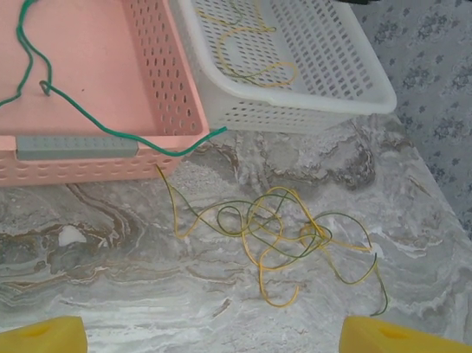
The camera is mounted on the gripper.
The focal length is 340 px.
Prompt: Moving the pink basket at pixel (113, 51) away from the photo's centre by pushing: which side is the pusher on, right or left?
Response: right

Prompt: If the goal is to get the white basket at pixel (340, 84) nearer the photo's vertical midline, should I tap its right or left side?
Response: right

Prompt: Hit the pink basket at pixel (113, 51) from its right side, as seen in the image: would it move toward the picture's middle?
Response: no

